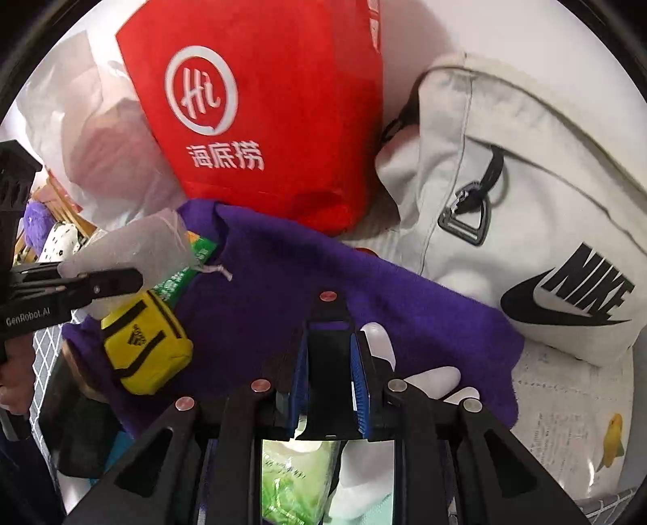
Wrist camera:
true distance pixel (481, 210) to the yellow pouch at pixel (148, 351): 26 cm
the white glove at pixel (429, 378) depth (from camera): 13 cm
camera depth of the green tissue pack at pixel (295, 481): 10 cm
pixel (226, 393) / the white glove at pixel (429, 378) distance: 14 cm
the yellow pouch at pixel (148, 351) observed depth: 15 cm
